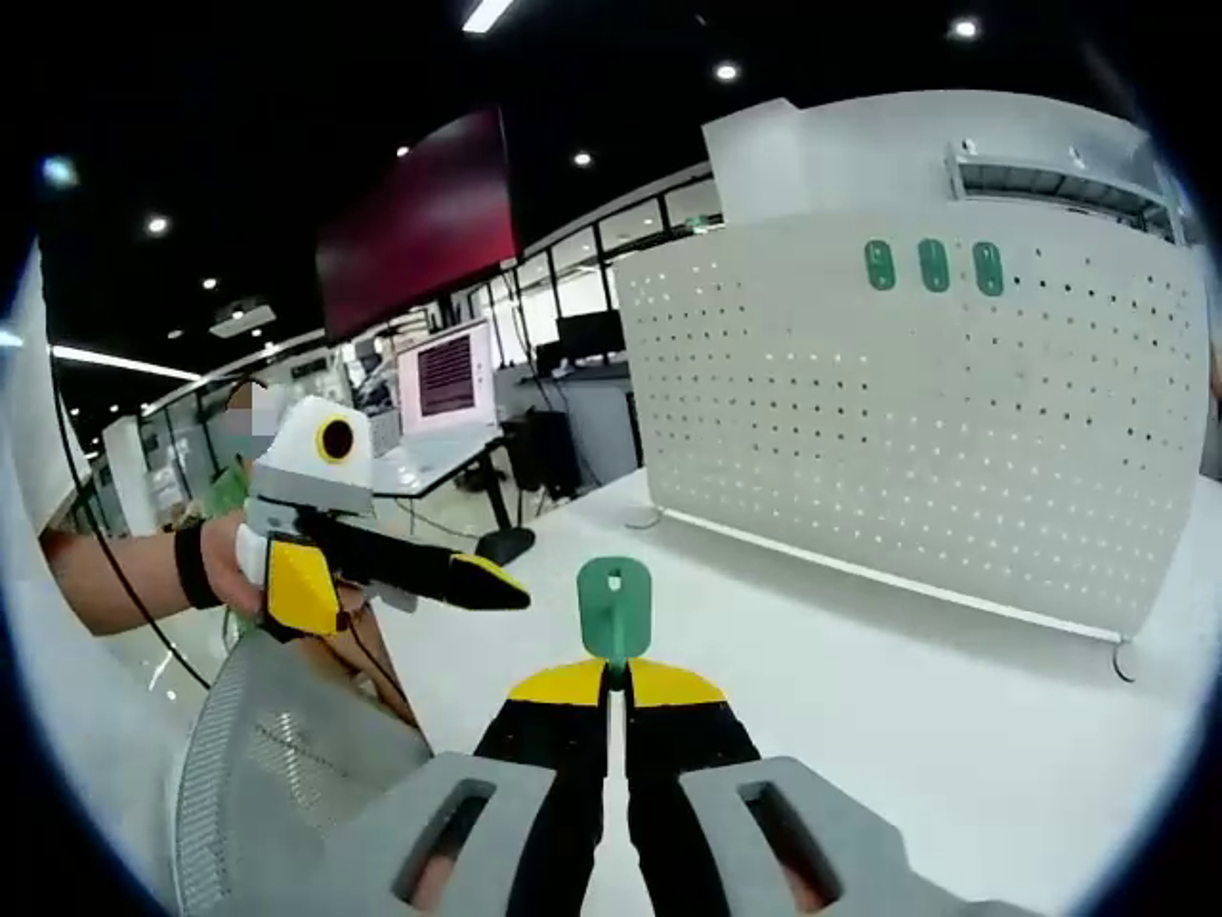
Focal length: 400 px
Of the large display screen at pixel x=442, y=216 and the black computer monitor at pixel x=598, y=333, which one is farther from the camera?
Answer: black computer monitor
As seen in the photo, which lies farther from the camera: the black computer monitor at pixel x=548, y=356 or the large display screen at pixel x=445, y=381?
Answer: black computer monitor
